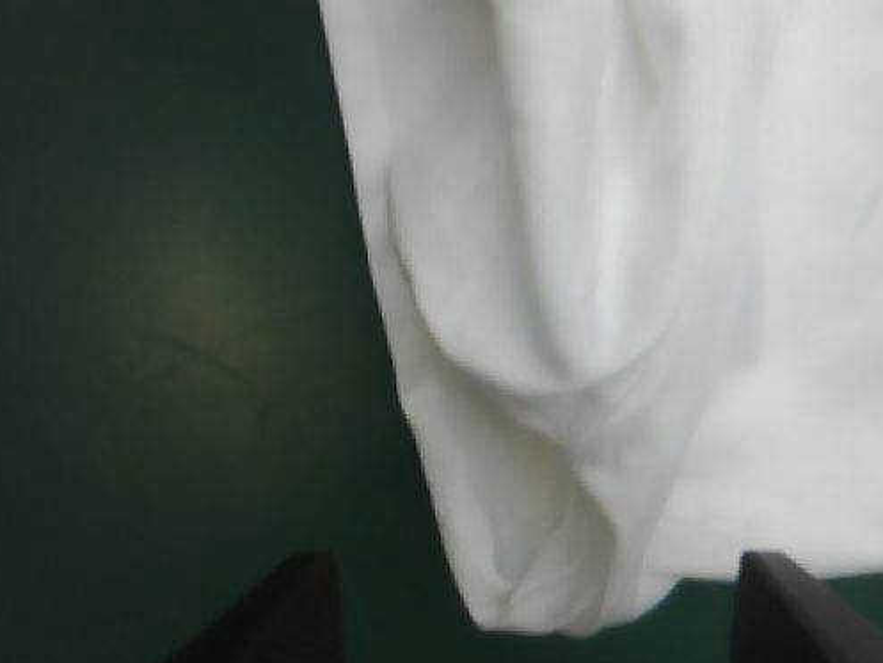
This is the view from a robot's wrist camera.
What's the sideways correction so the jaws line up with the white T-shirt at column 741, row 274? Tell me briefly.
My estimate is 4 centimeters right.
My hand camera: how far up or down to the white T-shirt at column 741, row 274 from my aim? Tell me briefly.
Looks like 3 centimeters up.
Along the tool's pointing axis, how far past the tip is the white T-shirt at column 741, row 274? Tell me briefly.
8 centimeters more.
